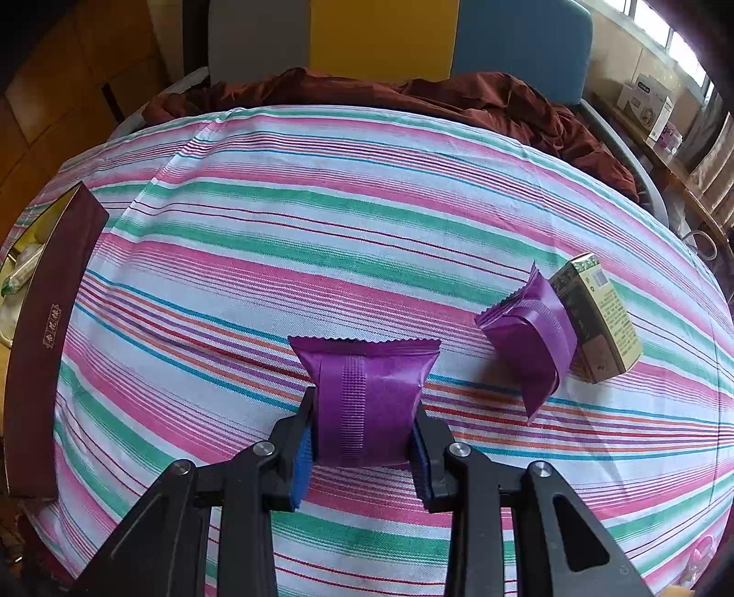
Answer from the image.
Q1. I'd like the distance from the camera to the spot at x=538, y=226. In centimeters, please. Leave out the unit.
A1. 17

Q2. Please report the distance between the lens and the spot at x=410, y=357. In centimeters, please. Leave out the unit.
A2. 10

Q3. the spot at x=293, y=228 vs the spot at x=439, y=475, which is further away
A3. spot at x=293, y=228

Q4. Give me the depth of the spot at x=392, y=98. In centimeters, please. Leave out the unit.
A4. 24

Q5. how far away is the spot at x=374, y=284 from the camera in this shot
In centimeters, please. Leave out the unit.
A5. 15

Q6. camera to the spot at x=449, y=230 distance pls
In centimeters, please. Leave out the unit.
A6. 17

